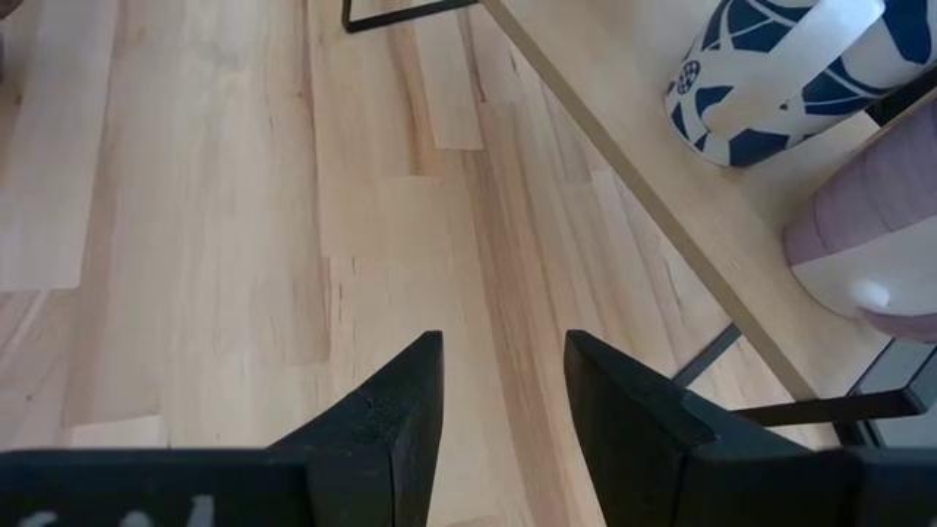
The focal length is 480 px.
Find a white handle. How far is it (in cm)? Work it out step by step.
Location: (782, 63)
Endpoints: (775, 45), (810, 79)
Size in the image = √((810 − 775)² + (79 − 45)²) = 49 px
Real size ≈ 1.7 cm
Distance from the camera = focal length × real size / size in the image = 480 × 1.7 / 49 = 16.7 cm
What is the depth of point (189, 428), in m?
0.263
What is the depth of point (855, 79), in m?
0.183
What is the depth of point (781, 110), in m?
0.203
